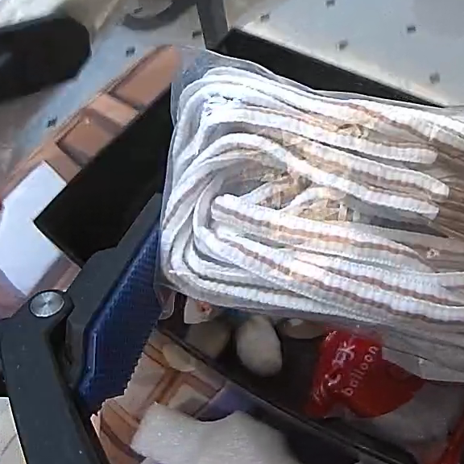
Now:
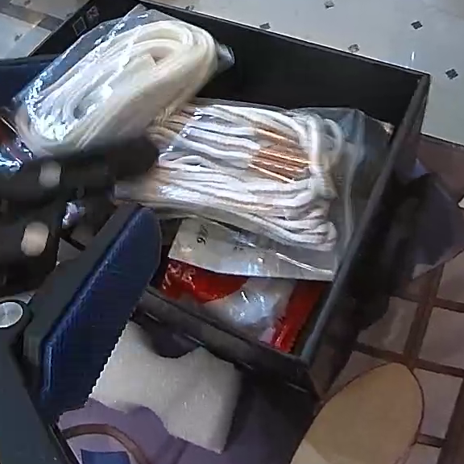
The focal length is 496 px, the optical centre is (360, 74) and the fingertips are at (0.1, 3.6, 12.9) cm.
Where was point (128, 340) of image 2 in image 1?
[268, 452]
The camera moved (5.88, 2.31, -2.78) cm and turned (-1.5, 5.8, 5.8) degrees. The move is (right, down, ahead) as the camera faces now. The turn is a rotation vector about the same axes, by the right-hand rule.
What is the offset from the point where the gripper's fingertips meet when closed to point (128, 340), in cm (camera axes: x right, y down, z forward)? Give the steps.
Same point in image 1: (268, 452)
Lens distortion: too large to triangulate
Estimated depth ≈ 15.5 cm
Right of the camera ≈ -8.9 cm
Down from the camera ≈ 10.2 cm
Offset = (right, down, depth) − fingertips = (-8.9, 10.2, 15.5) − (0.1, 3.6, 12.9) = (-9.0, 6.6, 2.6) cm
Is that point where the fingertips would close? no
